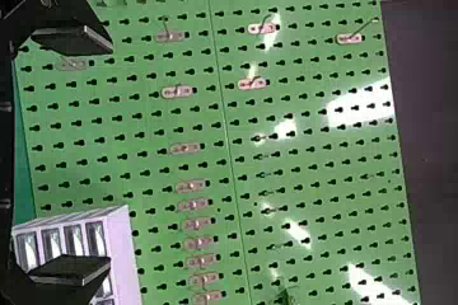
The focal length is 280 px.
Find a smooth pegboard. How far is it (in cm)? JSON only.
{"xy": [297, 162], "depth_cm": 75.4}
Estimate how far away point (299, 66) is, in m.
0.757
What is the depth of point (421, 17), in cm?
89.3
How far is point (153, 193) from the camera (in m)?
0.706
